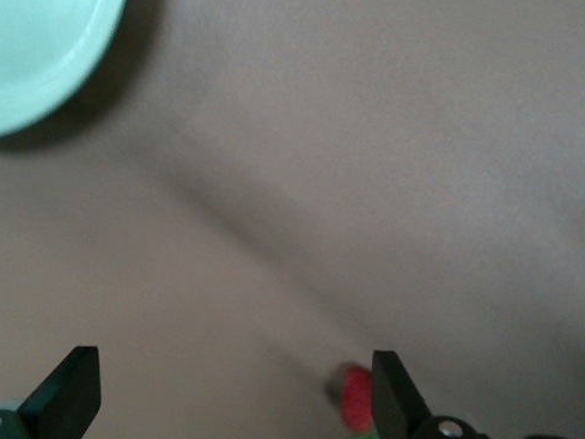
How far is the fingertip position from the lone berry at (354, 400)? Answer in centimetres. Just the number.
12.1
